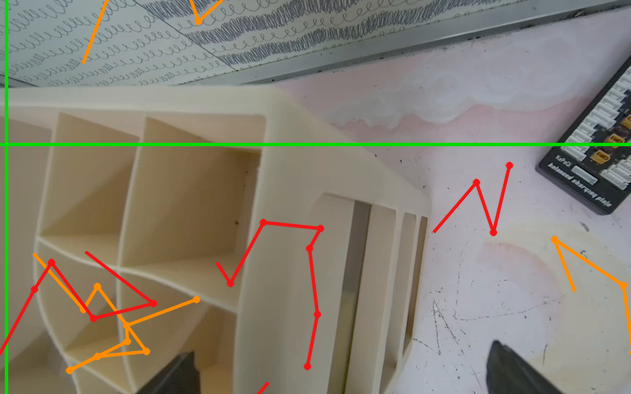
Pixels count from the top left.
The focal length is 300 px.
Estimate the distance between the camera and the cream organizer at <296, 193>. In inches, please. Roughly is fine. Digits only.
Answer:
3
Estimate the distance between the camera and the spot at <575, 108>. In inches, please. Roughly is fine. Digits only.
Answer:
11
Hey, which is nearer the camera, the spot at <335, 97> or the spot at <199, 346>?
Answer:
spot at <199, 346>
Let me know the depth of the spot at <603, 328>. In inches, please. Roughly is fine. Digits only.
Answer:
10
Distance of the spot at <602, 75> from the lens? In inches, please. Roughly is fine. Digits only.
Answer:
10
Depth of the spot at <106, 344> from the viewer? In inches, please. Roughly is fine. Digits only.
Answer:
6
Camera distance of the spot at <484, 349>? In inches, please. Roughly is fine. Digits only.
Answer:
11
